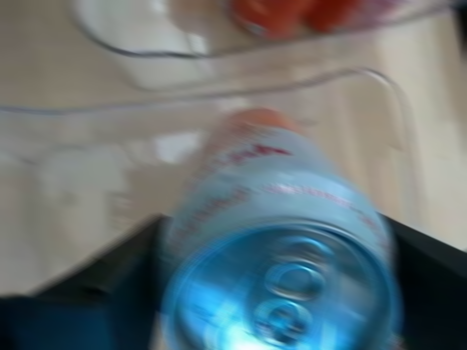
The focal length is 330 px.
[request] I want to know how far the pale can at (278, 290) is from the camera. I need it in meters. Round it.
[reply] Roughly 0.08 meters from the viewpoint.
